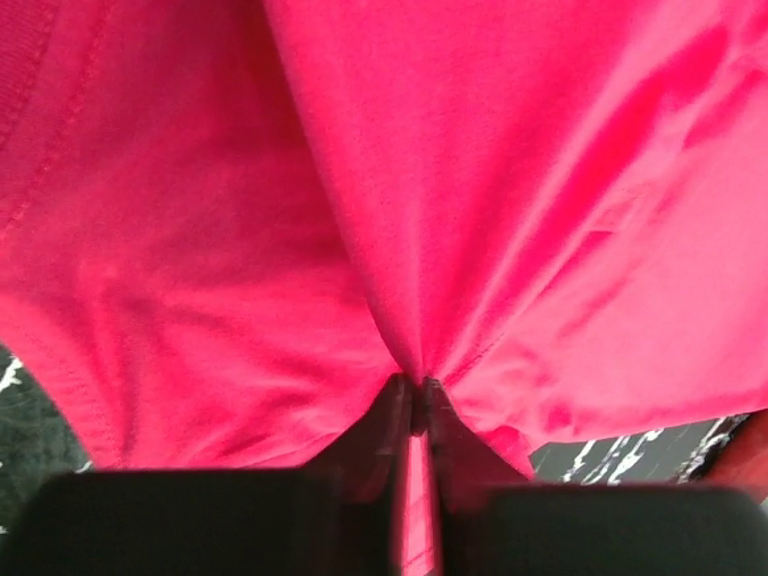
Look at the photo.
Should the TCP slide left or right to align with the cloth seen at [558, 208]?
From what I can see, right.
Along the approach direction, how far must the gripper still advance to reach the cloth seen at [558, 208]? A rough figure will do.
The cloth seen at [558, 208]: 72 millimeters.
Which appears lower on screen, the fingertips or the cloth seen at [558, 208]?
In the picture, the fingertips appear lower than the cloth seen at [558, 208].
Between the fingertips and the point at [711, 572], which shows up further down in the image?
In the image, the point at [711, 572] appears further down.
